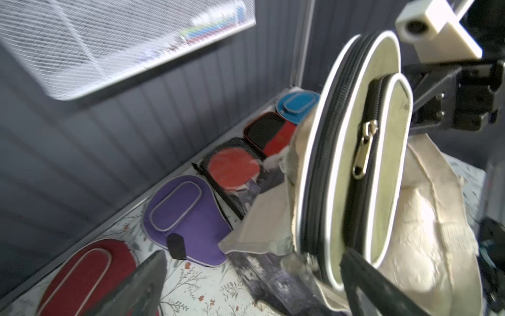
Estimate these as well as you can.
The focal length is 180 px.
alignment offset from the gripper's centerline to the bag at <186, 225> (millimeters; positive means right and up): (-176, -280)
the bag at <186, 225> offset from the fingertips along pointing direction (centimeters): 28
